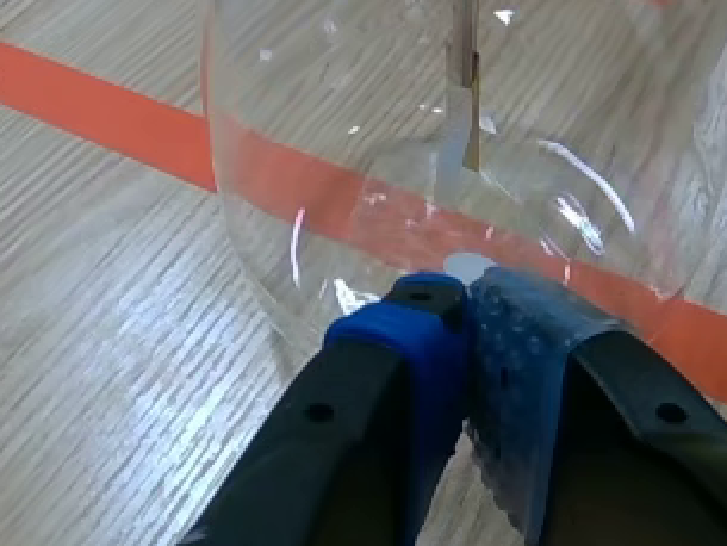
Q: From where this photo was taken, how far away is the spot at pixel (189, 149)?
A: I'd say 23.3 centimeters.
Q: From where this photo was taken, how far away is the spot at pixel (191, 311)?
A: I'd say 20.0 centimeters.
Q: From where this photo was taken, how far away is the spot at pixel (291, 277)?
A: I'd say 19.7 centimeters.
Q: From where this photo was taken, how far away is the spot at pixel (313, 320)?
A: I'd say 18.9 centimeters.
Q: From where this photo was taken, how far away is the spot at pixel (570, 528)?
A: I'd say 12.0 centimeters.
Q: From where this photo was taken, how far away is the spot at pixel (427, 282)?
A: I'd say 14.1 centimeters.
